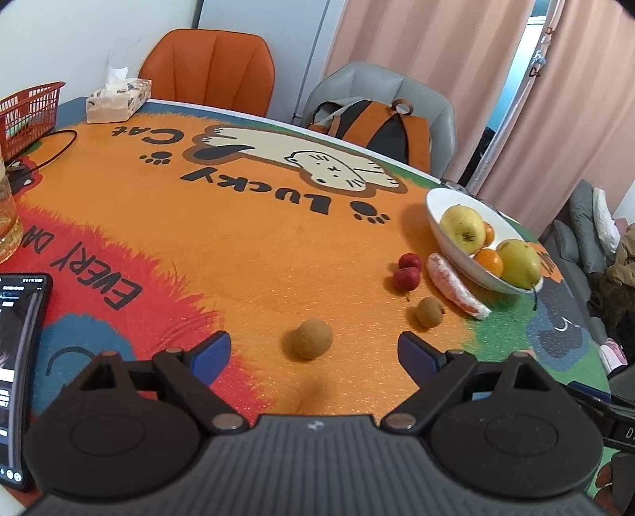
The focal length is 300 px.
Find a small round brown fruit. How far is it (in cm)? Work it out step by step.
Position in the image: (314, 335)
Edges: (297, 354), (327, 324)
Apparent size = sqrt((327 - 297)^2 + (354 - 324)^2) = 42 px
Actual size ≈ 2.9 cm
Depth = focal length * actual size / apparent size = 300 * 2.9 / 42 = 20.7 cm
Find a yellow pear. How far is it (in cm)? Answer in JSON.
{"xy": [461, 222], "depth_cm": 30.1}
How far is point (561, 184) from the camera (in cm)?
142.2
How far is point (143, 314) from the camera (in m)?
0.18
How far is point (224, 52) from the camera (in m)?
0.81
